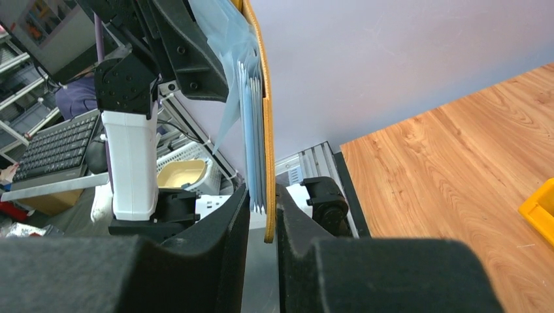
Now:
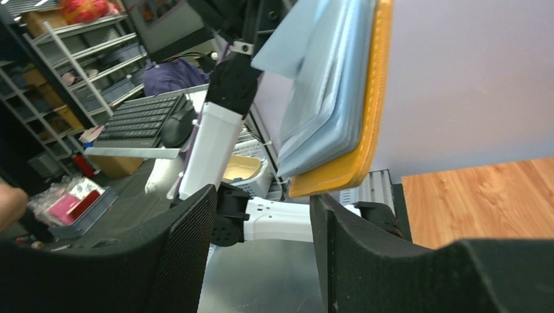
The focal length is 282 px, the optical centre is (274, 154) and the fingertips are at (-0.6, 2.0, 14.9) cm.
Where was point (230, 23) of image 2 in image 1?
[122, 20]
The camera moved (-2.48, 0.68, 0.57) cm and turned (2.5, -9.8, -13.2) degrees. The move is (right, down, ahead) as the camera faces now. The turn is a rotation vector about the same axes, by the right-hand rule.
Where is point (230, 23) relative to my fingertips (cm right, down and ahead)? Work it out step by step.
Same point in image 1: (122, 20)
Lens distortion: too large to triangulate
Depth by eye: about 30.1 cm
Right of the camera: about -4.7 cm
Down from the camera: about -14.2 cm
Offset = (right, down, depth) - fingertips = (-4.7, -14.2, 30.1) - (-0.6, 2.0, 14.9) = (-4.1, -16.2, 15.2) cm
Is that point where the fingertips would close? no
